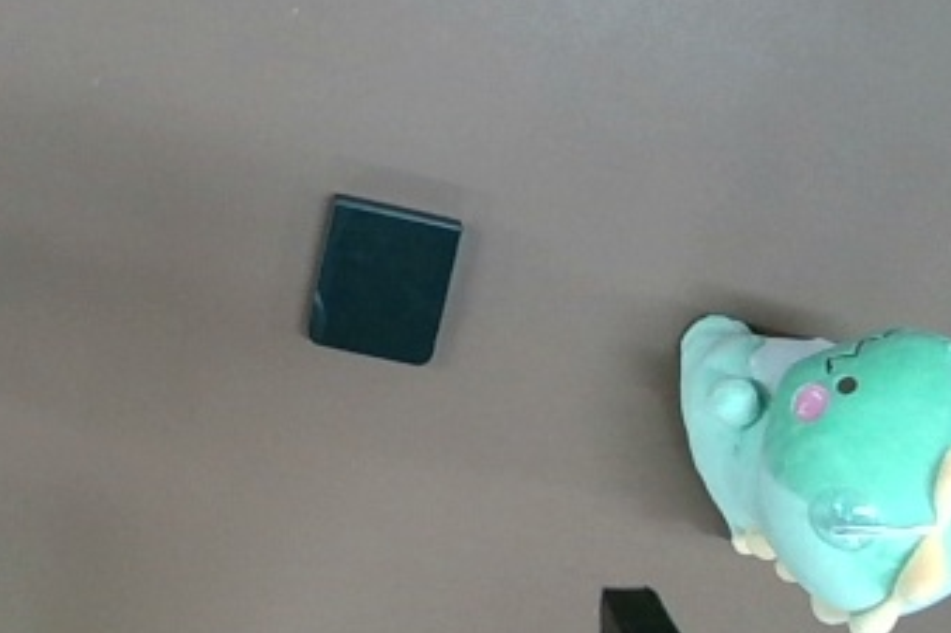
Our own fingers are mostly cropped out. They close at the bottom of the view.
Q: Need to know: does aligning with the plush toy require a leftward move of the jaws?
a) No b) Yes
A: a
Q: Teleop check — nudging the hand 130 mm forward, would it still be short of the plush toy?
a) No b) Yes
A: b
